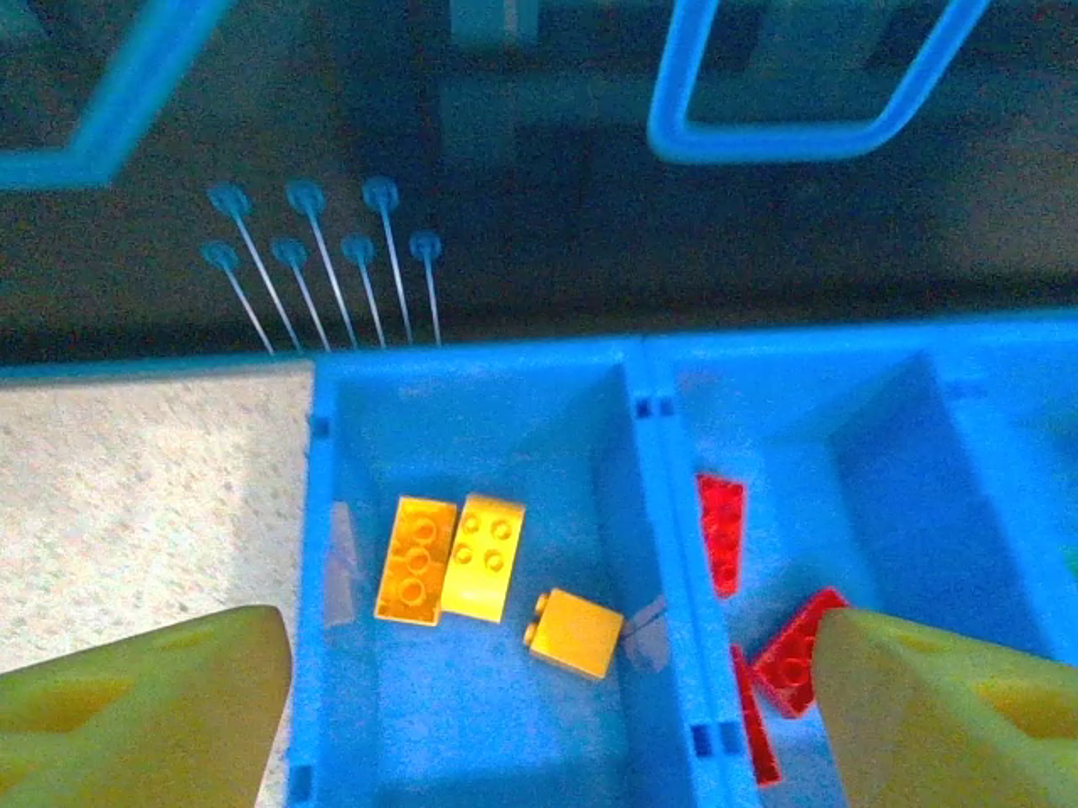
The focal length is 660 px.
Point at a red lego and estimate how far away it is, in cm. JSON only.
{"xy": [720, 495], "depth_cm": 37.1}
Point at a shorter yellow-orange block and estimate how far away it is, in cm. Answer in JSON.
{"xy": [413, 573], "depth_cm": 34.4}
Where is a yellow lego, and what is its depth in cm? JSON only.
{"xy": [575, 635], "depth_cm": 32.3}
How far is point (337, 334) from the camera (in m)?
0.42
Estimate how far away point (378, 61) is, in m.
0.27
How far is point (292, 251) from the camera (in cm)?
35.4
